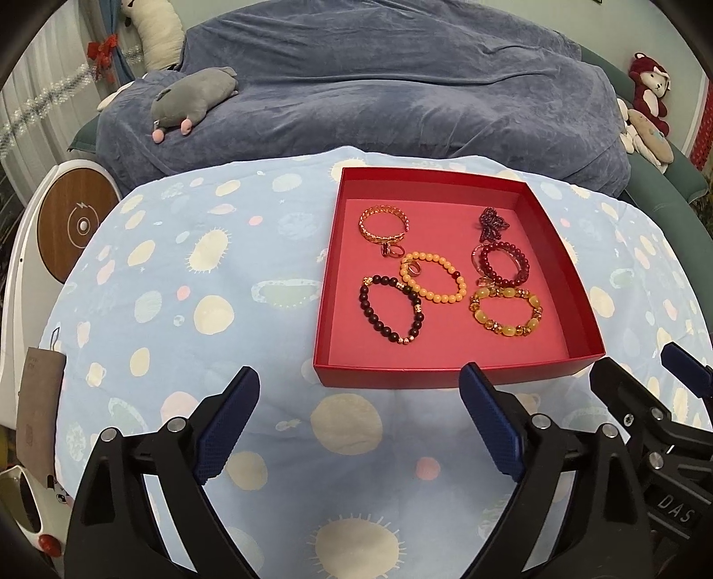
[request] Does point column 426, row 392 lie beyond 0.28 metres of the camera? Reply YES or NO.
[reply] NO
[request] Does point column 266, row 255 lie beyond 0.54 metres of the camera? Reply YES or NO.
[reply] NO
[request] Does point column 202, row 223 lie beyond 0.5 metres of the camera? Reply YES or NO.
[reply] NO
